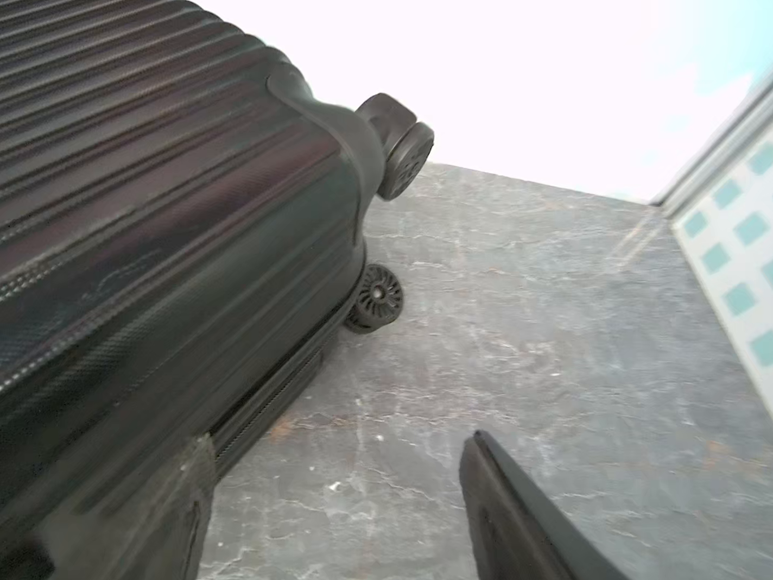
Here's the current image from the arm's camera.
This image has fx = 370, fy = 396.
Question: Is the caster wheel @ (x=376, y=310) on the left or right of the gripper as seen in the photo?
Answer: Right.

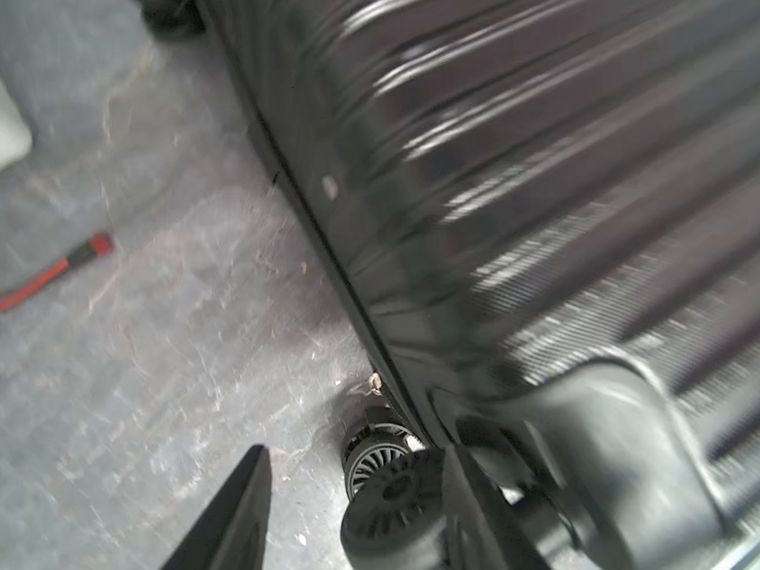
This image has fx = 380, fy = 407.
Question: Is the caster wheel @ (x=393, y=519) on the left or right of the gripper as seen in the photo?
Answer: Right.

